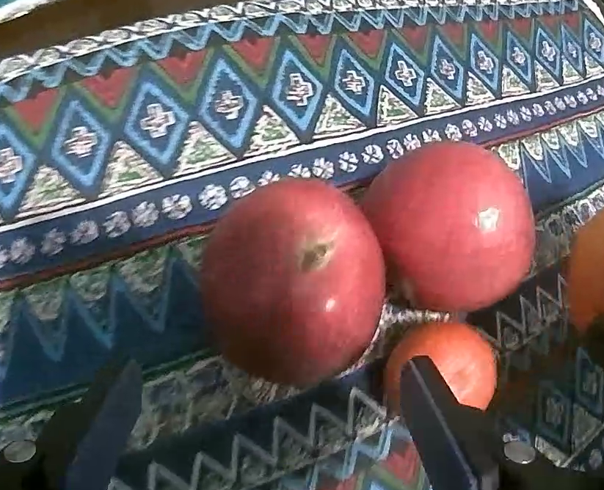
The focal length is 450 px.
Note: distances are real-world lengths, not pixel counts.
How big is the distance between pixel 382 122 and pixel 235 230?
125 mm

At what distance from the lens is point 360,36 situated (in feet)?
0.77

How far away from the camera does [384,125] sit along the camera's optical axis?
9.14 inches

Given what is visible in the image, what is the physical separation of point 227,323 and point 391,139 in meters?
0.14

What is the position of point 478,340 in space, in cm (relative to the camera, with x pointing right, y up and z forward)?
(7.0, -3.8, 16.6)

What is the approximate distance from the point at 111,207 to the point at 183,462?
0.363 ft

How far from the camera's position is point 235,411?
6.69 inches

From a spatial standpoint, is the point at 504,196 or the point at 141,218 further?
the point at 141,218

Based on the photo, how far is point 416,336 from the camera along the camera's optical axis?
0.17 metres

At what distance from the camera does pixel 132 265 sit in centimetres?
17.7

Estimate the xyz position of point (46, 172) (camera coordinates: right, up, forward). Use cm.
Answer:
(-11.2, 3.2, 17.4)

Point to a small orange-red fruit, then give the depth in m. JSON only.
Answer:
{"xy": [455, 361], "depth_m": 0.159}

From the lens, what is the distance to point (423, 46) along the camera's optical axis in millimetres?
250

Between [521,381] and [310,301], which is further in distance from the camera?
[521,381]

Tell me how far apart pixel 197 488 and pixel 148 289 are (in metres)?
0.08

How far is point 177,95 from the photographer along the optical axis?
194mm

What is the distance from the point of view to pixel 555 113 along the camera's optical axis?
0.28 metres

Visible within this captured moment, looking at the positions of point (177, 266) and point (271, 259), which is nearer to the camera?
point (271, 259)
